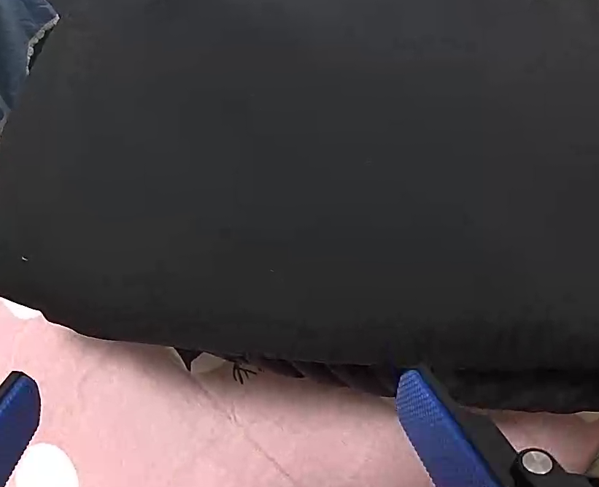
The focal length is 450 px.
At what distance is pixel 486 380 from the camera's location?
9.50 inches

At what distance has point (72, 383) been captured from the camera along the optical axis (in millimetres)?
375

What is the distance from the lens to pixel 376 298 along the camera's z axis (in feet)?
0.66

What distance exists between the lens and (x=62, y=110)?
25.9 cm

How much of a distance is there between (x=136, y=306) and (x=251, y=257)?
68mm

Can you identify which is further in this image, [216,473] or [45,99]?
[216,473]

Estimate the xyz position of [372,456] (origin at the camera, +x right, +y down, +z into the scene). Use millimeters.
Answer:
(70, 183, 357)

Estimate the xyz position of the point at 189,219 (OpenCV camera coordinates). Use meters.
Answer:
(-0.054, -0.012, 0.216)

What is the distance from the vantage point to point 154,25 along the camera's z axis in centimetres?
26.2

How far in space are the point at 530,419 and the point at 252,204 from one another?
34.2 centimetres

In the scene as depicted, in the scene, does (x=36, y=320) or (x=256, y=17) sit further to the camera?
(x=36, y=320)

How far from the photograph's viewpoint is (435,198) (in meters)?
0.20

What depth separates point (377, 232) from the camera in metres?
0.20

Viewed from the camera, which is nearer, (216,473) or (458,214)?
(458,214)

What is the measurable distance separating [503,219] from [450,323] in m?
0.05

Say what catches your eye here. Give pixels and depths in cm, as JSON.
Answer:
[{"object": "large black garment", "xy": [366, 158], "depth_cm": 20.3}]

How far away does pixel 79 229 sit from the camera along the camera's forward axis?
0.745ft

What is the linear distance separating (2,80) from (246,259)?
0.94 meters
